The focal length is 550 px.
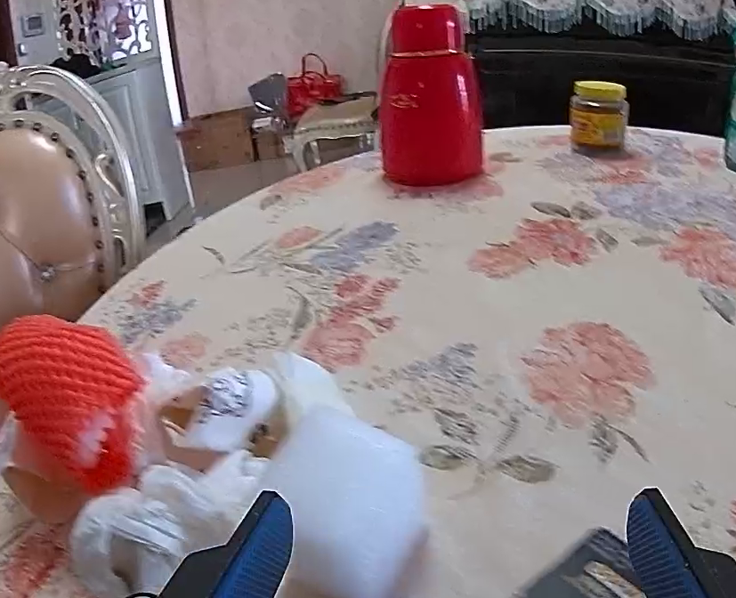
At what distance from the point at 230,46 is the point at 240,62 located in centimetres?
15.9

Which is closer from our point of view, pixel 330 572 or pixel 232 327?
pixel 330 572

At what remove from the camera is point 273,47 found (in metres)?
3.781

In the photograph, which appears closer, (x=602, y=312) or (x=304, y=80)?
(x=602, y=312)

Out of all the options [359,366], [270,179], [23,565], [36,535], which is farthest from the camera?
[270,179]

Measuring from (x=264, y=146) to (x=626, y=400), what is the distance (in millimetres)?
3920

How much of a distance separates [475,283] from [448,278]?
25 millimetres

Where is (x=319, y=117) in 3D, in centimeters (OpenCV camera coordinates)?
(-28.4, -99.2, 288.5)

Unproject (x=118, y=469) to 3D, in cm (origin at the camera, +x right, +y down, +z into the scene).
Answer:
(-13.6, 8.5, 26.2)

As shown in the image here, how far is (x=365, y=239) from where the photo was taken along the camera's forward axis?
564mm

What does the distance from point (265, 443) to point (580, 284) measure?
290 mm

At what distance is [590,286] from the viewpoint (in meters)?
0.432

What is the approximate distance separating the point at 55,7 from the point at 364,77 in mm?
2292

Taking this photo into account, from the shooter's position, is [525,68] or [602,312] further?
[525,68]

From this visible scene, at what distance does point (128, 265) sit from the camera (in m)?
0.682

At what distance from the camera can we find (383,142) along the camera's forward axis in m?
0.707

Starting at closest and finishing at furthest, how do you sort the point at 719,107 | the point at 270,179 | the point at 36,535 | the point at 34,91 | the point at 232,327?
the point at 36,535, the point at 232,327, the point at 34,91, the point at 719,107, the point at 270,179

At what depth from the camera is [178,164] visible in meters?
3.373

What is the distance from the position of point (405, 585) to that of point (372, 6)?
403.0cm

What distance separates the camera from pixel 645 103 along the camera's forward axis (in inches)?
83.61

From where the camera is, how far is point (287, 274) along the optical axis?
1.711 feet

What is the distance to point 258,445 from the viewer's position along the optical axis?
0.305 metres

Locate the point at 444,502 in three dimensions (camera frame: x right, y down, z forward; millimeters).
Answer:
(38, 104, 266)
